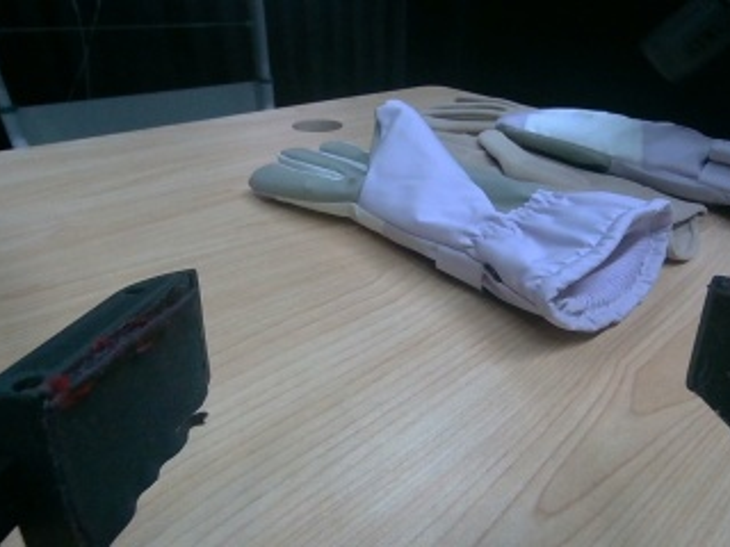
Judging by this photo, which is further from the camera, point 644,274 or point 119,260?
point 119,260

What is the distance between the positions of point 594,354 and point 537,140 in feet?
0.744

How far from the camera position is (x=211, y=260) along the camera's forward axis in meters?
0.267

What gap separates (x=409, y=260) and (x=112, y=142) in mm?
322

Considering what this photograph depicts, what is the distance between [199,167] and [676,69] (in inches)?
13.16

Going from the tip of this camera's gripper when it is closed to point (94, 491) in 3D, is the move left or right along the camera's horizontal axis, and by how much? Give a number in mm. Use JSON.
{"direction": "left", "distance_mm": 52}

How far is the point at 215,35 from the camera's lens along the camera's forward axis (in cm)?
114.0

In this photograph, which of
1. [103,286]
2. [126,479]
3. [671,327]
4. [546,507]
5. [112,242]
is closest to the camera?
[126,479]

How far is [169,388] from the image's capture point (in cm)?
8.0

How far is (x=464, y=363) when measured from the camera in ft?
0.643

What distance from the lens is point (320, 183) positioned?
0.973 feet

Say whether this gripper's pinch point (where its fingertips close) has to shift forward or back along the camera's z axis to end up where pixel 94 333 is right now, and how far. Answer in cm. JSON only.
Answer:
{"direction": "back", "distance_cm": 4.3}

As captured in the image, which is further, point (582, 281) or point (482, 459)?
point (582, 281)

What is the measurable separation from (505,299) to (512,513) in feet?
0.321

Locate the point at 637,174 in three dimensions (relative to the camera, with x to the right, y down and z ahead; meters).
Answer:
(0.191, -0.070, 0.333)

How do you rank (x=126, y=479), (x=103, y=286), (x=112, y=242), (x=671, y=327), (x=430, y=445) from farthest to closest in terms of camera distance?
(x=112, y=242), (x=103, y=286), (x=671, y=327), (x=430, y=445), (x=126, y=479)

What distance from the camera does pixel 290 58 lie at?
1.271m

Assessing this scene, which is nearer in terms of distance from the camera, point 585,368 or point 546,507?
point 546,507

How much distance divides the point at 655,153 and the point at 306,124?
0.319 m

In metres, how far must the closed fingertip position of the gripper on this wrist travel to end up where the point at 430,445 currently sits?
0.070

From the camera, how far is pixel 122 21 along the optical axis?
3.463ft

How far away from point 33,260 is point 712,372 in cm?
29.9

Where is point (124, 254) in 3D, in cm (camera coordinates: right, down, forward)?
(-12.8, -1.0, 27.4)

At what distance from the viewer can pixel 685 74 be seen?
0.922 ft

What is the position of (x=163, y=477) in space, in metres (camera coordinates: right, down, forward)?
(-0.061, 0.062, 0.154)

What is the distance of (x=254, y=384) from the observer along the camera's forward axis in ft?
0.618

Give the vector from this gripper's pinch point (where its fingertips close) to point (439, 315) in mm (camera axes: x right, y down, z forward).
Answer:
(16, 12, 112)
